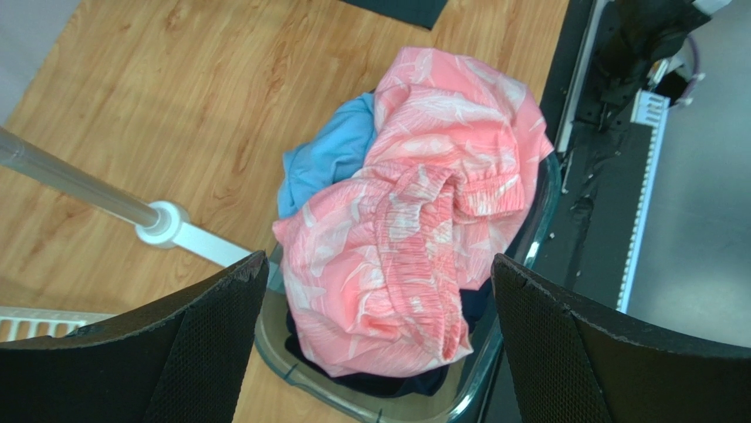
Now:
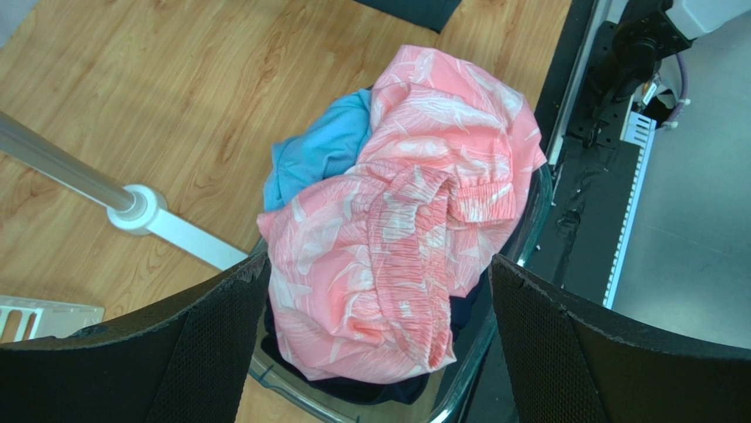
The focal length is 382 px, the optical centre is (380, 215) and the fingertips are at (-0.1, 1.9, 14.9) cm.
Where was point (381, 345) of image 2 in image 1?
[397, 340]
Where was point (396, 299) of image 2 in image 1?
[407, 295]
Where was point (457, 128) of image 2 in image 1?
[459, 124]
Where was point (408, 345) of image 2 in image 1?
[422, 338]
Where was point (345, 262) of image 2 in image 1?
[356, 263]
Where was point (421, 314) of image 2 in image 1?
[432, 308]
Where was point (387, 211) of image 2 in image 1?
[392, 212]
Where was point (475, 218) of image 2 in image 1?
[484, 211]
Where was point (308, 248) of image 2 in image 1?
[320, 251]
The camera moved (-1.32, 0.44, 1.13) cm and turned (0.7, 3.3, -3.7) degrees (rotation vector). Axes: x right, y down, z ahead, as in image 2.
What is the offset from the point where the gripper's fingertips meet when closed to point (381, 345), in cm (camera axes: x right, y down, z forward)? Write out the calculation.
Match in image 1: (397, 340)
Lens distortion: small
Without the rotation = (397, 340) rotated by (-0.7, -3.3, 3.7) degrees = (367, 345)
Parallax in x = 367 − 381 = -14 px
Pixels from centre = 367 − 380 = -13 px
Depth = (focal length × move right − pixels from centre × move ahead) / parallax = (382 × (-1.32) − (-13) × 1.13) / (-14) = (-504.24 − (-14.69)) / (-14) = -489.55 / (-14) = 35.0 cm
Right of the camera ≈ 0.0 cm
Down from the camera ≈ 12.0 cm
From the fingertips = (right, down, depth) − fingertips = (0.0, 12.0, 35.0) − (-0.1, 1.9, 14.9) = (0.1, 10.1, 20.1) cm
Between the fingers? no
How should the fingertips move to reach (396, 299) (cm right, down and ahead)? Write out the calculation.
Match in image 1: (407, 295)
Lens distortion: small
Without the rotation = (407, 295) rotated by (-0.7, -3.3, 3.7) degrees = (380, 301)
Parallax in x = 380 − 396 = -16 px
Pixels from centre = 380 − 380 = 0 px
Depth = (focal length × move right − pixels from centre × move ahead) / parallax = (382 × (-1.32) − 0 × 1.13) / (-16) = (-504.24 − 0) / (-16) = -504.24 / (-16) = 31.5 cm
Right of the camera = (x − centre x) × depth / focal length = (396 − 380) × 31.5 / 382 = 1.3 cm
Down from the camera = (y − centre y) × depth / focal length = (299 − 215) × 31.5 / 382 = 6.9 cm
From the fingertips = (right, down, depth) − fingertips = (1.3, 6.9, 31.5) − (-0.1, 1.9, 14.9) = (1.4, 5.0, 16.6) cm
Between the fingers? no
